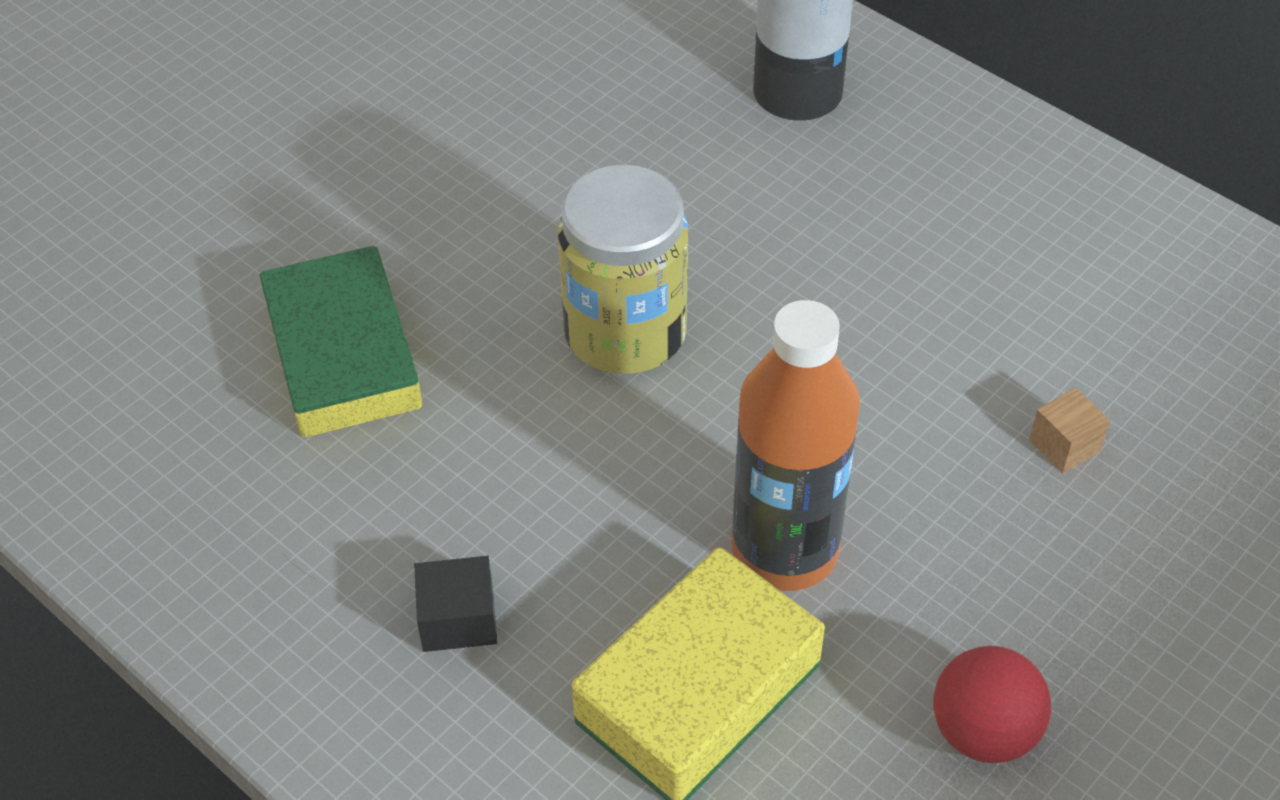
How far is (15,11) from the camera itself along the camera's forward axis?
4.111 ft

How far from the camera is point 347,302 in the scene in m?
1.04

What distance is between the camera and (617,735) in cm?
86.8

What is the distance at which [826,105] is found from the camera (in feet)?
3.85

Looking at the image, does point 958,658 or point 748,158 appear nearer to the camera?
point 958,658

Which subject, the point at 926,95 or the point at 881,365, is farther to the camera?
the point at 926,95

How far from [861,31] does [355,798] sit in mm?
642

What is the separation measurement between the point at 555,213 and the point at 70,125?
333mm

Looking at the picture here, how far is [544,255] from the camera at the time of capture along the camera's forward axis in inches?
43.43

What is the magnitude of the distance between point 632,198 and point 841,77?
25.0 cm

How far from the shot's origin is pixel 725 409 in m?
1.03

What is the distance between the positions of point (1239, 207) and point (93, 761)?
111.4 centimetres

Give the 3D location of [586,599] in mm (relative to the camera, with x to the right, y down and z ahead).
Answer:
(-28, 106, 948)

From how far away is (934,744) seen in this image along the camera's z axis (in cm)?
89.3

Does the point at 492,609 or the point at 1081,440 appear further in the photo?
the point at 1081,440

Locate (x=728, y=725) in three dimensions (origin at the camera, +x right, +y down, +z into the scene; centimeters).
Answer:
(4.2, 15.6, 85.9)

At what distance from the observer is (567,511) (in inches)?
38.71

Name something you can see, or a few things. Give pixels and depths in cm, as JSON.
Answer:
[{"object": "block", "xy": [1069, 430], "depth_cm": 97.9}, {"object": "sponge", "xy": [697, 675], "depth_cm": 87.4}]
